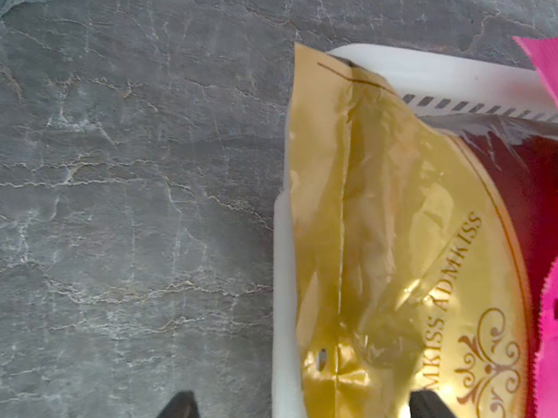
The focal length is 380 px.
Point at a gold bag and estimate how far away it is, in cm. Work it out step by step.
Position in the image: (408, 258)
Edges: (298, 294), (526, 282)
Apparent size = √((526 − 298)² + (294 − 282)²) = 228 px
Real size ≈ 8.6 cm
Distance = focal length × real size / apparent size = 380 × 8.6 / 228 = 14.3 cm
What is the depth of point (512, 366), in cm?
14.1
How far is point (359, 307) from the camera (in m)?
0.139
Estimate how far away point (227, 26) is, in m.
0.254
